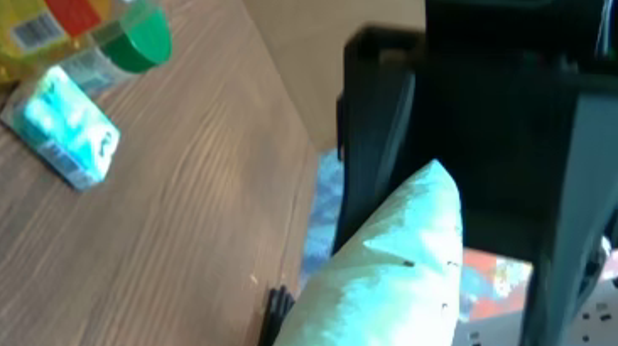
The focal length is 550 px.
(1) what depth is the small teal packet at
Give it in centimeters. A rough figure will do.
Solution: Approximately 36 centimeters
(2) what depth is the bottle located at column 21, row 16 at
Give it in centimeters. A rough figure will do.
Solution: Approximately 31 centimeters
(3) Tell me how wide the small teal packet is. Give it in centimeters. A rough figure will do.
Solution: Approximately 5 centimeters
